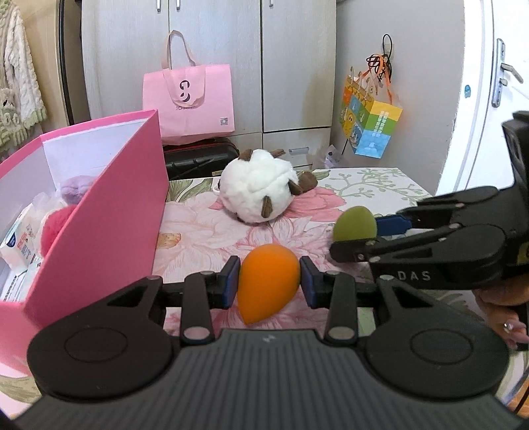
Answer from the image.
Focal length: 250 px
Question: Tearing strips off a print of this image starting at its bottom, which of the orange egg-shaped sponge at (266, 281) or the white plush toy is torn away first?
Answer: The orange egg-shaped sponge

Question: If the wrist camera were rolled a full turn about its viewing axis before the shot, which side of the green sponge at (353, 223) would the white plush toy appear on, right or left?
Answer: Left

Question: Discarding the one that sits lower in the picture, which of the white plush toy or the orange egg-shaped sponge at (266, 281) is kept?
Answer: The white plush toy

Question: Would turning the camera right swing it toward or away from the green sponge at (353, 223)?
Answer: Toward

